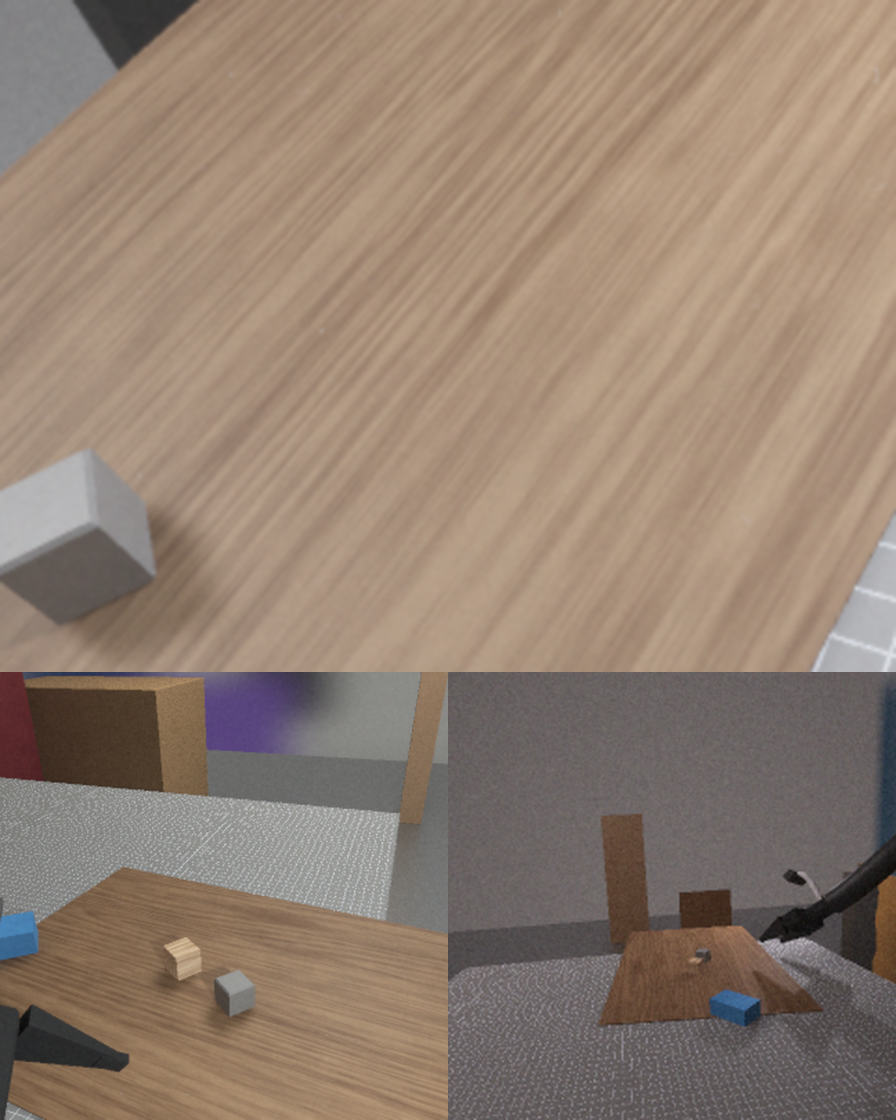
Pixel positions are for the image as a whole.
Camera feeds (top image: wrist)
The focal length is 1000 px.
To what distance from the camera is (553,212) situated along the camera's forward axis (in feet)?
1.024

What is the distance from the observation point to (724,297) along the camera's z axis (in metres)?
0.265

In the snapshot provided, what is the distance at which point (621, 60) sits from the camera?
0.357m

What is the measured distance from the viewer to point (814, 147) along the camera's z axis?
29.3 centimetres

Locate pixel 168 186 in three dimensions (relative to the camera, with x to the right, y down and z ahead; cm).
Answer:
(-10.7, -5.6, 40.0)

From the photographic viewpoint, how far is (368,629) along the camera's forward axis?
0.751 ft

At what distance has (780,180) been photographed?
0.289 meters

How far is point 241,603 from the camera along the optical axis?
0.809ft

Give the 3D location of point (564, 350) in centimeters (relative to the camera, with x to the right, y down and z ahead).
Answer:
(3.2, 0.4, 27.0)

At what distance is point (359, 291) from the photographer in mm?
317

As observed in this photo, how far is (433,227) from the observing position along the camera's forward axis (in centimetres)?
32.7
